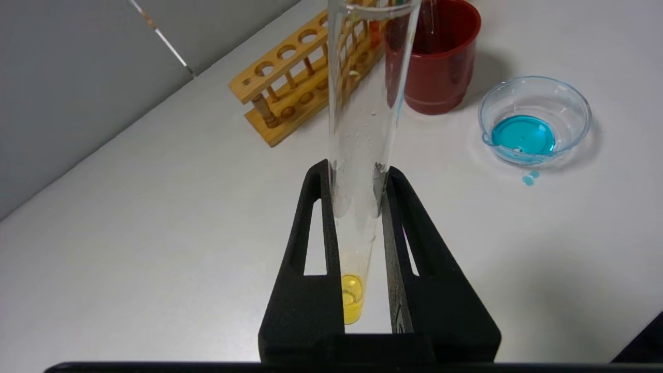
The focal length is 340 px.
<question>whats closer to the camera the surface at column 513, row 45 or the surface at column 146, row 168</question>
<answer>The surface at column 513, row 45</answer>
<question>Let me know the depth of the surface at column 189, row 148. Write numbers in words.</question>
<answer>Forty-six centimetres</answer>
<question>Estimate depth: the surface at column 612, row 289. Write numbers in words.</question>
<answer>Twenty-six centimetres</answer>
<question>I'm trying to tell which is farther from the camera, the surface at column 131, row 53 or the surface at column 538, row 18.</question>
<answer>The surface at column 131, row 53</answer>
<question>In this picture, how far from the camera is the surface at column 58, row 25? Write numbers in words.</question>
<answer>Forty centimetres</answer>
